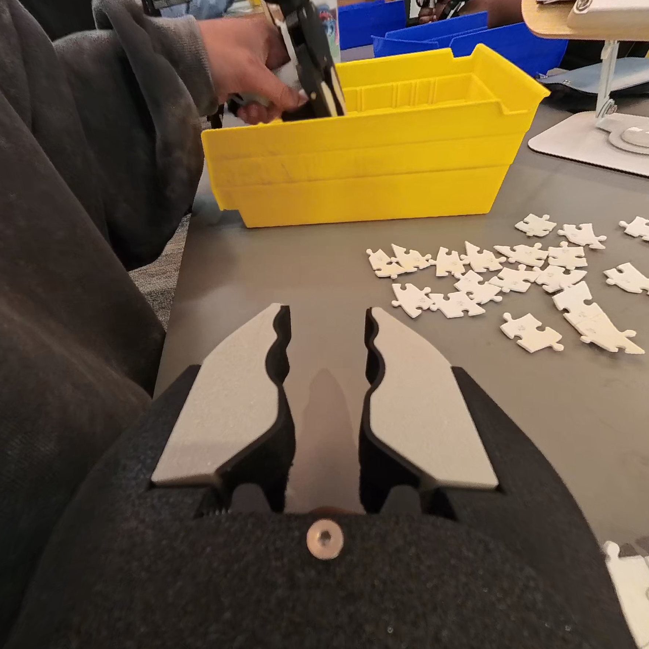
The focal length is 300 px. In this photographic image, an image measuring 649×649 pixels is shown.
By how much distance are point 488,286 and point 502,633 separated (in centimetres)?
24.1

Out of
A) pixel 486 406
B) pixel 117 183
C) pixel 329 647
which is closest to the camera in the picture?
pixel 329 647

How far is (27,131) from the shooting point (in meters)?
0.181

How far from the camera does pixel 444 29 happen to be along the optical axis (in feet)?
2.080

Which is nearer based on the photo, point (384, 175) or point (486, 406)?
point (486, 406)

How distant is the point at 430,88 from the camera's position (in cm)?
38.7

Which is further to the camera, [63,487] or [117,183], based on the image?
[117,183]

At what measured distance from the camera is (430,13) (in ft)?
3.258

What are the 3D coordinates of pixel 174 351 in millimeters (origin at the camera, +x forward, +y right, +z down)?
(239, -120, 23)

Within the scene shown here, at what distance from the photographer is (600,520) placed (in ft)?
0.443

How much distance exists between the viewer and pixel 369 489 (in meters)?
0.156

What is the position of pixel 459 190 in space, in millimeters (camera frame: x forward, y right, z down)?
(291, 132, -129)

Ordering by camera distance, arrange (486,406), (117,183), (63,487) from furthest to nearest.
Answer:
1. (117,183)
2. (63,487)
3. (486,406)

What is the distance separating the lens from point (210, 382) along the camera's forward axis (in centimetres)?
8.5

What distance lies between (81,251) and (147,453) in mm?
180

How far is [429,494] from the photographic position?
0.061 meters

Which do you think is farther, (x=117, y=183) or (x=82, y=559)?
(x=117, y=183)

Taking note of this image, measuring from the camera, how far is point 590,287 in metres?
0.230

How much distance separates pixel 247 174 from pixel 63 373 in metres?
0.230

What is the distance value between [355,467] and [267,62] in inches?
15.49

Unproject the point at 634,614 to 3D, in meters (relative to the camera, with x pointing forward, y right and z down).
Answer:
(0.109, 0.121, 0.113)

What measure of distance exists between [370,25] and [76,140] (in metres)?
1.357

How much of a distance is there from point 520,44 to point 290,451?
76.8 centimetres
